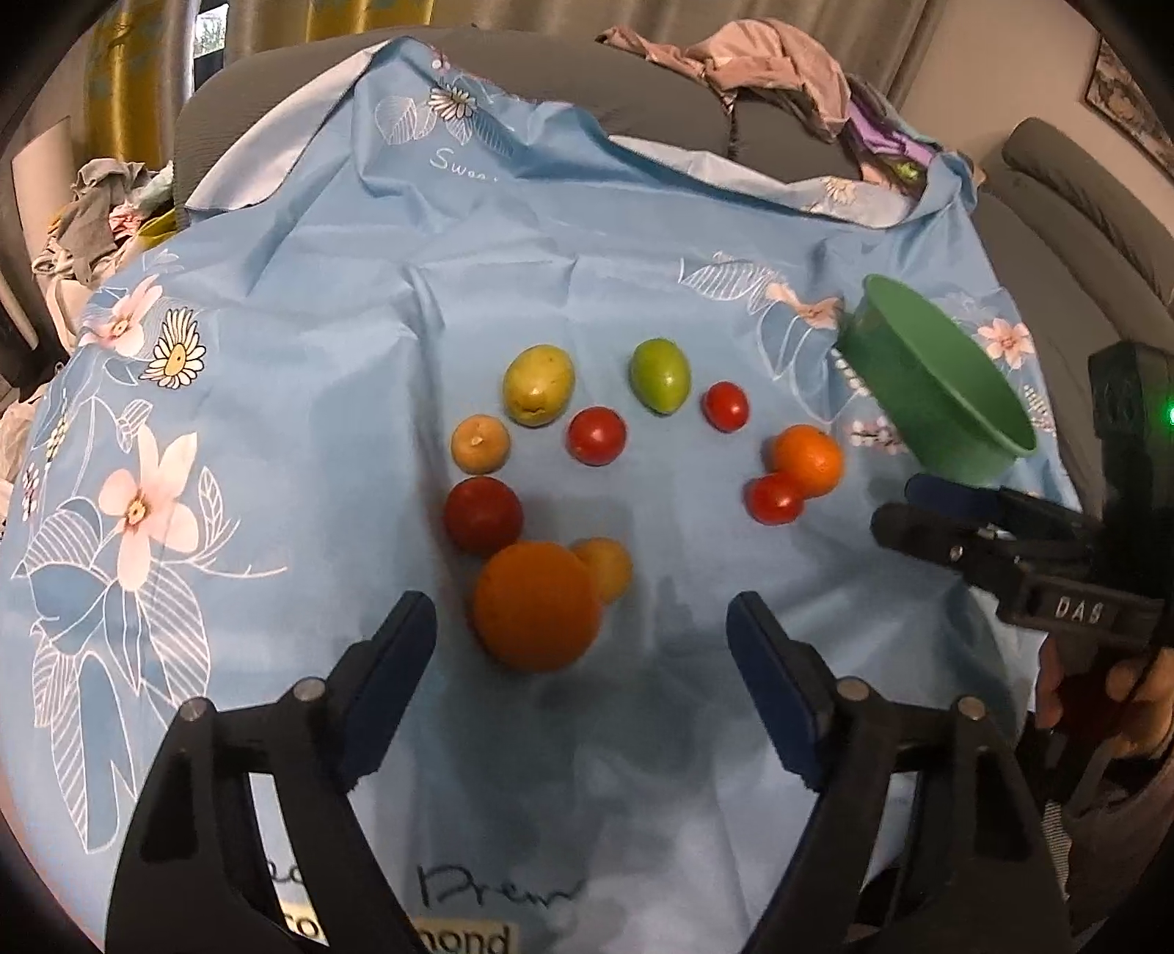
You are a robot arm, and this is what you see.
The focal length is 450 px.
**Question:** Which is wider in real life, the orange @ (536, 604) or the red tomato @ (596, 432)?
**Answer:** orange

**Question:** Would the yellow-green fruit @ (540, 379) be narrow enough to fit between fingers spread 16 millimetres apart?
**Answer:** no

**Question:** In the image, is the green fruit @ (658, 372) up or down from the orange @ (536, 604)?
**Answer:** up

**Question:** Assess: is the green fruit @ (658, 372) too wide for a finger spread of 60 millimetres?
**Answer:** no

